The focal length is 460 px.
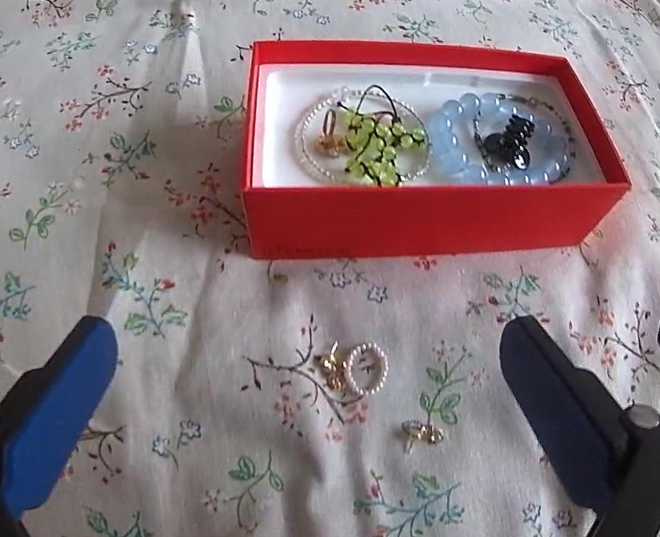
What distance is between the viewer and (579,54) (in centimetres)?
29.7

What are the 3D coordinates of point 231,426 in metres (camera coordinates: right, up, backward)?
(-0.040, -0.067, -0.180)

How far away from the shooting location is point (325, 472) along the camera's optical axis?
0.18 metres

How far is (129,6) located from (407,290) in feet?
0.95

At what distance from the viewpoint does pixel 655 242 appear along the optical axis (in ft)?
0.74

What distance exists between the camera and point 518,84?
0.744ft

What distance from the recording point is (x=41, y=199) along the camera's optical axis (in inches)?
8.32

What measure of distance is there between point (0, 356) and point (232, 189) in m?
0.15

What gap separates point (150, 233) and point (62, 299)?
0.178ft

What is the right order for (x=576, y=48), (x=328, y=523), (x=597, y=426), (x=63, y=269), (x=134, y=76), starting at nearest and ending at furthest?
(x=597, y=426) → (x=328, y=523) → (x=63, y=269) → (x=134, y=76) → (x=576, y=48)

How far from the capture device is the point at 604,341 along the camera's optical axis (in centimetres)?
20.0

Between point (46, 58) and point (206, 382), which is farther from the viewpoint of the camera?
point (46, 58)

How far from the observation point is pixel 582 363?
0.20 m

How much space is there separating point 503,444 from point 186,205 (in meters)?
0.19

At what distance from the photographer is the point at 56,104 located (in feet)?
0.79

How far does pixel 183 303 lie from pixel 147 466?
2.98 inches

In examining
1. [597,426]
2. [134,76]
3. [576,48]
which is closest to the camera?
[597,426]

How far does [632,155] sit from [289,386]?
0.859ft

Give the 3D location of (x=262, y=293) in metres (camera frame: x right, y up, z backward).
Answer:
(-0.030, -0.012, -0.207)

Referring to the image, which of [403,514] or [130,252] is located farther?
[130,252]

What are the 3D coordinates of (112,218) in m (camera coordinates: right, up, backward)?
(-0.108, 0.022, -0.210)

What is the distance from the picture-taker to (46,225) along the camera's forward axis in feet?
0.67

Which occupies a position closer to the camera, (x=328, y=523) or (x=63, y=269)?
(x=328, y=523)
